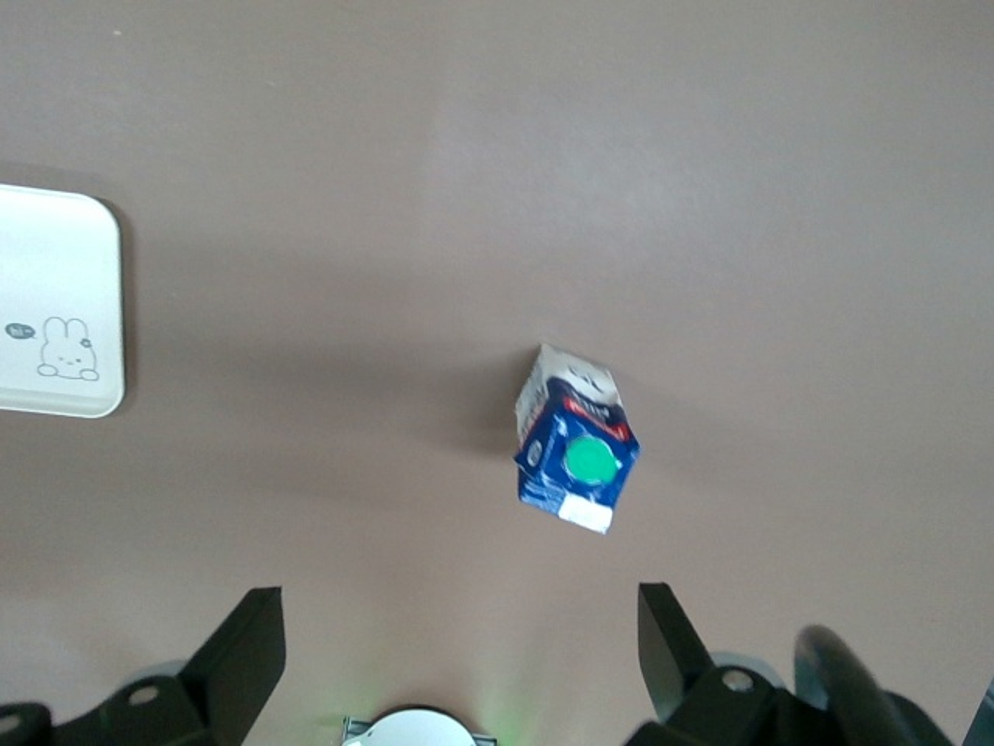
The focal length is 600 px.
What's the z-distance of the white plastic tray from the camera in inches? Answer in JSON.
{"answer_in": 23.0}
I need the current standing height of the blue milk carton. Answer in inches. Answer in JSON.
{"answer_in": 8.0}
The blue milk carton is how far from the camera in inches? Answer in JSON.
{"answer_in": 16.9}
